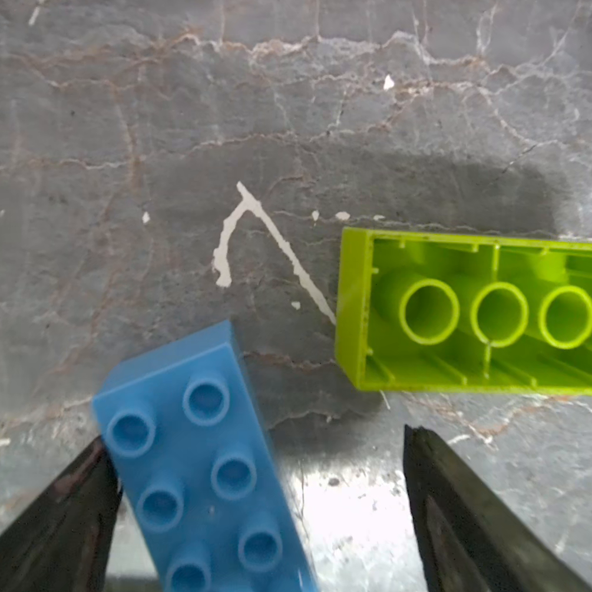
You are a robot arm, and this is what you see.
Is the blue brick at [174, 402] the wrong answer to 'which is more to the right in this image, the blue brick at [174, 402] or the lime green studded plastic brick at [460, 313]?' Answer: Yes
If you ran np.flipud on the photo, which side would the blue brick at [174, 402] appear on, left or right? Answer: Left
Pulling a blind down over this picture from the top, which disappears first: the blue brick at [174, 402] or the lime green studded plastic brick at [460, 313]? Answer: The lime green studded plastic brick
Turned upside down by a half turn, would the image show the lime green studded plastic brick at [460, 313] in its left half? Answer: Yes
